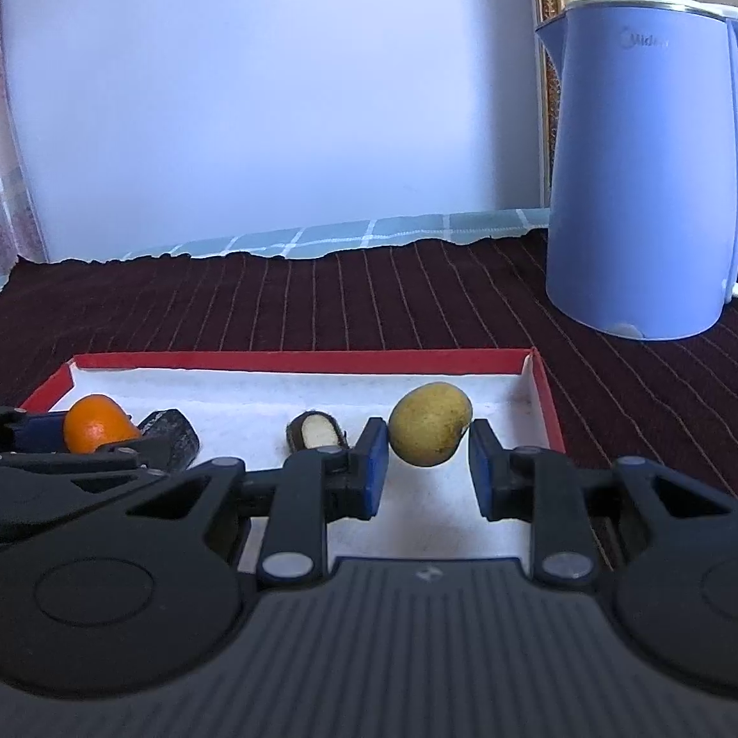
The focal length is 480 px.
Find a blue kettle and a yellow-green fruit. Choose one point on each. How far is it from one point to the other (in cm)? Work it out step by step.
Blue kettle: at (652, 224), depth: about 27.8 cm
Yellow-green fruit: at (428, 424), depth: about 13.4 cm
Difference across the image: about 16.9 cm
Depth difference = 27.8 - 13.4 = 14.4 cm
Distance = sqrt(difference across the image^2 + depth difference^2) = sqrt(16.9^2 + 14.4^2) = 22.2 cm
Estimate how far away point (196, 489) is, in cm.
7.9
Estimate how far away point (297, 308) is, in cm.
38.1
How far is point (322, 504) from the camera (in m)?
0.074
